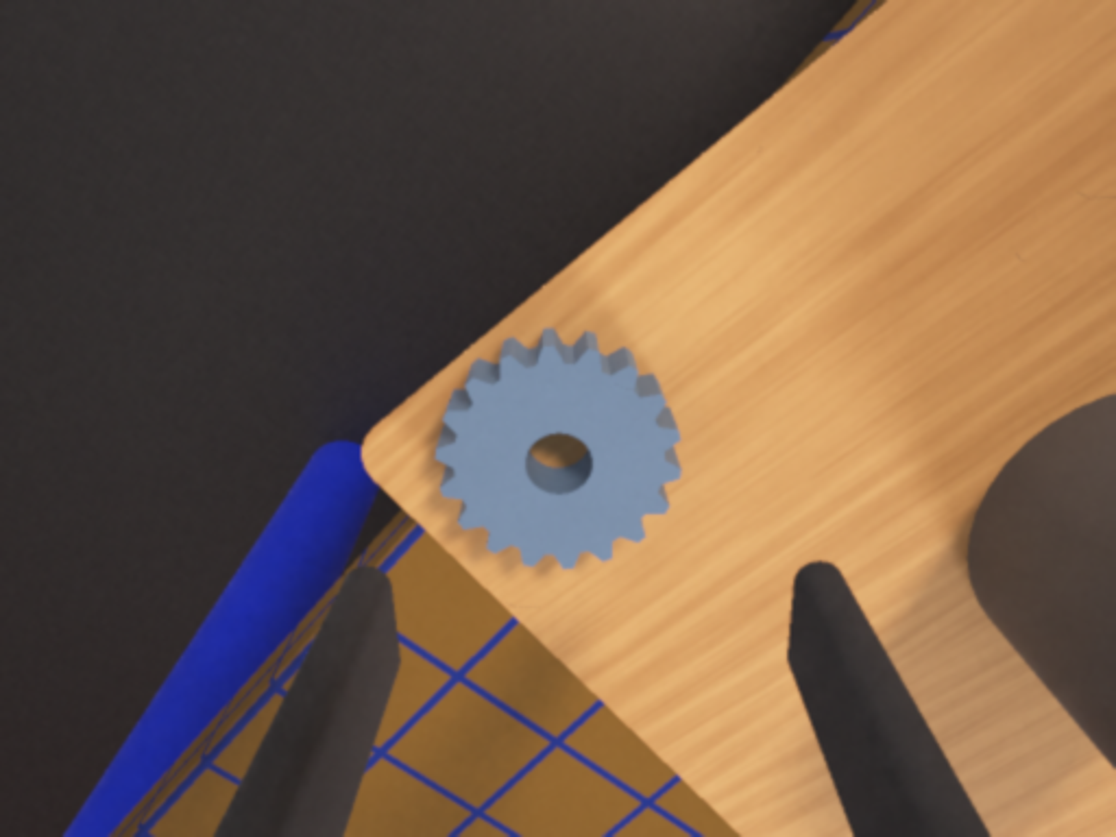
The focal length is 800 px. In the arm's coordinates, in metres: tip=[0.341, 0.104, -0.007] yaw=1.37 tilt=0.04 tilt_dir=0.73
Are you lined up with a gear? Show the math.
Gear: at (563, 493)
Spot straight below the gripper: (575, 417)
Offset right in the picture ≈ -0.004 m
Offset up in the picture ≈ -0.014 m
Picture right, in the arm's axes = (cos(yaw), sin(yaw)) = (cos(1.37), sin(1.37)) = (0.199, 0.980)
Picture up, in the arm's axes = (-sin(yaw), cos(yaw)) = (-0.980, 0.199)
Move = offset right × picture right + offset up × picture up = -0.004 × (0.199, 0.980) + (-0.014) × (-0.980, 0.199) = (0.013, -0.007) m
New position = tip + move = (0.341, 0.104) + (0.013, -0.007) = (0.354, 0.097) m
Distance to move = √(0.013² + (-0.007)²) = 0.015 m
Lined up (within 0.02 m)? 0.015 < 0.02, so yes
